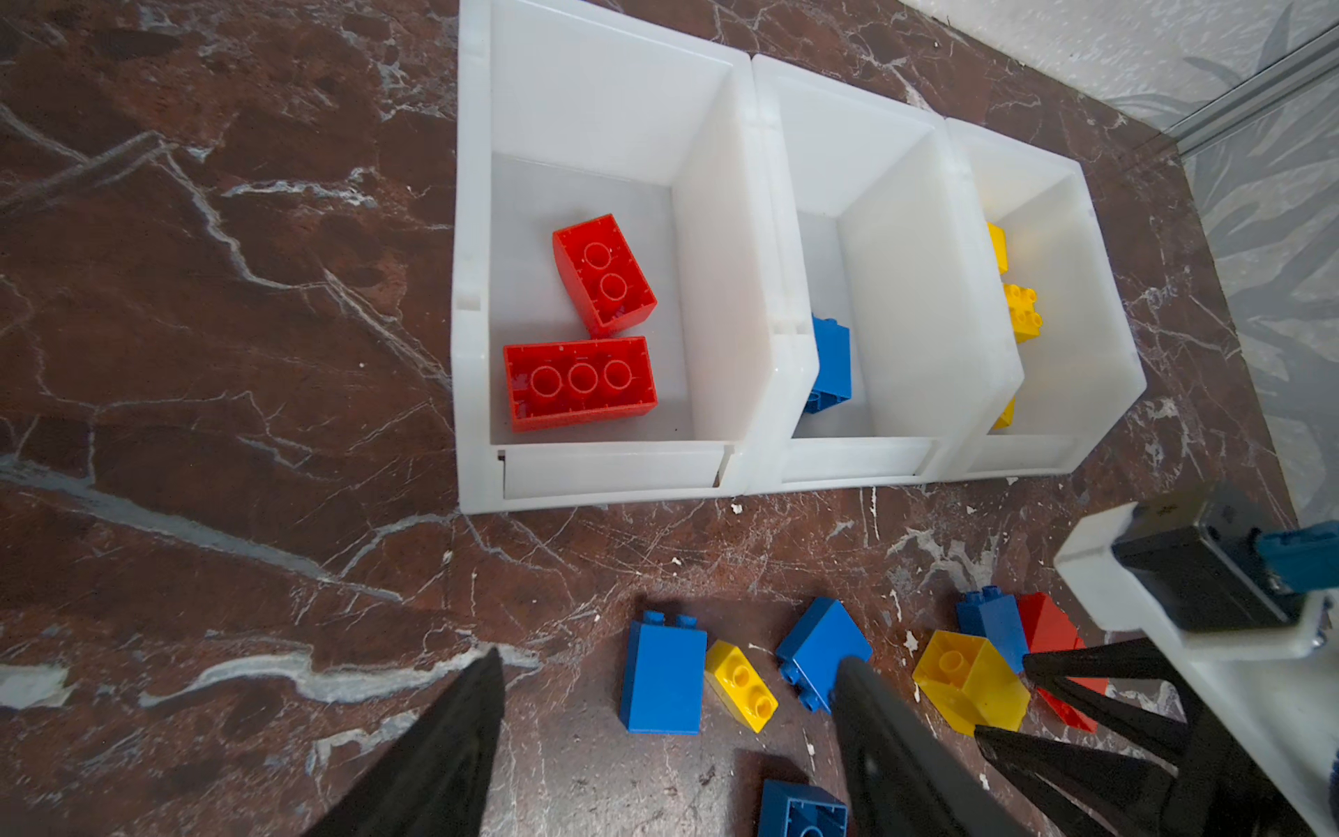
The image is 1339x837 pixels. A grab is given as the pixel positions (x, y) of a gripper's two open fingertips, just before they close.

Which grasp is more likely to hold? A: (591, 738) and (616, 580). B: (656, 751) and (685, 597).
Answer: B

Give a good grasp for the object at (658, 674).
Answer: [[691, 756], [702, 591]]

